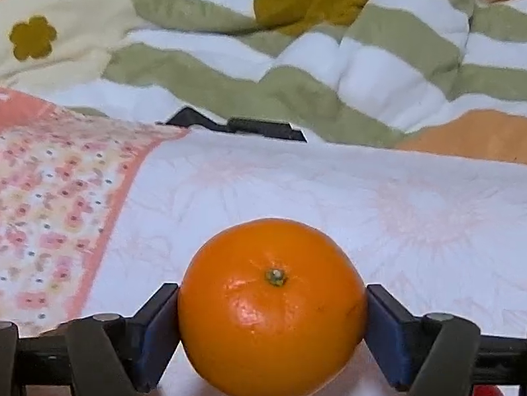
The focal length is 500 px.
To pick up the orange at x=271, y=300, how wide is it across? [inches] Answer: ~2 inches
Estimate how far from the lens the orange at x=271, y=300 is. [inches] Answer: ~5 inches
